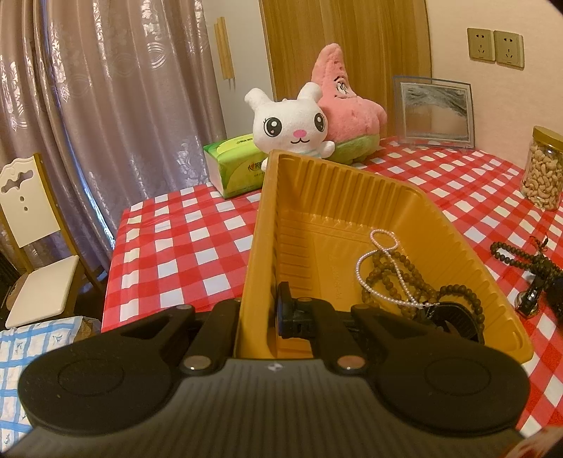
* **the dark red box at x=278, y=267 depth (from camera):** dark red box not visible
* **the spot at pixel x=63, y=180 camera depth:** 104.8 cm
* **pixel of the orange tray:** x=352, y=197
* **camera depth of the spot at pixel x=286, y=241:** 26.5 cm
